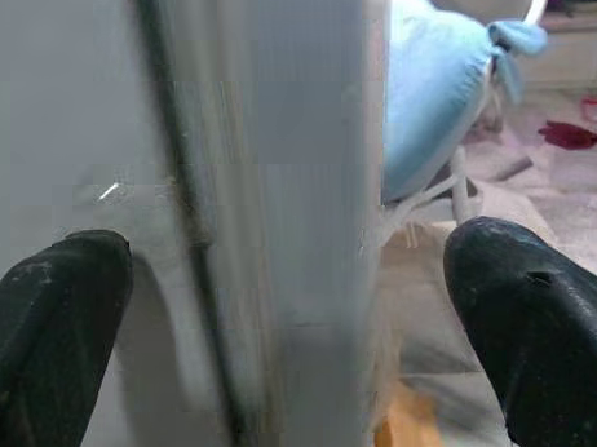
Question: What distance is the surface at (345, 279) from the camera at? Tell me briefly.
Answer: Depth: 10.9 cm.

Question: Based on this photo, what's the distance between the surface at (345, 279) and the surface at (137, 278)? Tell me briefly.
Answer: Somewhere around 4.5 cm.

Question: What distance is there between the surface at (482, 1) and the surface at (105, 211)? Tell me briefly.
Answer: I get 86.6 cm.

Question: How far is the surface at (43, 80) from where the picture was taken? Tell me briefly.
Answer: Roughly 9.1 cm.

